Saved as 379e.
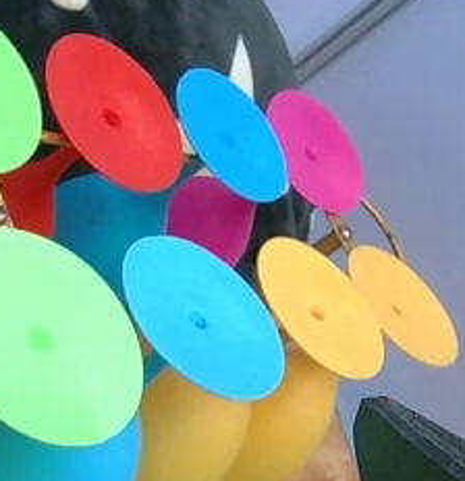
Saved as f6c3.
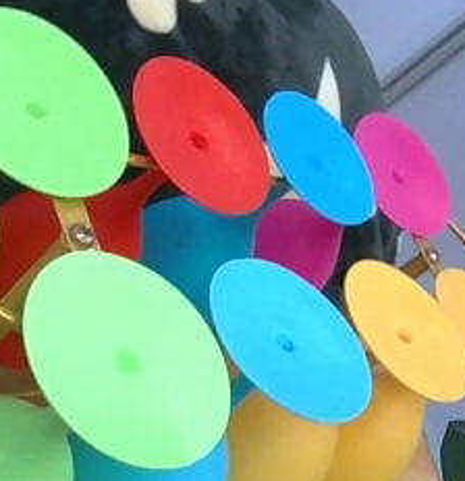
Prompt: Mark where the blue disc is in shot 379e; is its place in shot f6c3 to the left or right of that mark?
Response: Right.

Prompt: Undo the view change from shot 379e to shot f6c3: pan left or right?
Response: Right.

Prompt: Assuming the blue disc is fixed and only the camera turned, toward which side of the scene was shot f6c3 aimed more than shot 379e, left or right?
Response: Left.

